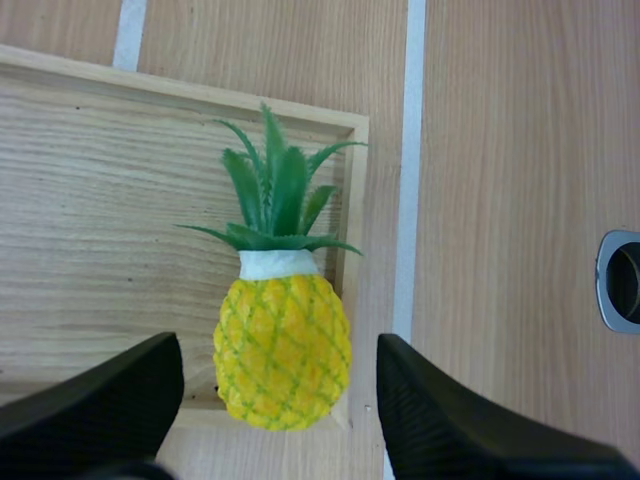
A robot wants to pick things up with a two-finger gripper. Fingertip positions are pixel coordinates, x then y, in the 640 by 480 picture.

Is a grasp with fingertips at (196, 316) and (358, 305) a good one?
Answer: Yes

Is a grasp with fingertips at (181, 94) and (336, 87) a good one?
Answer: No

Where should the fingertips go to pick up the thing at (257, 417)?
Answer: [[193, 278], [363, 284]]

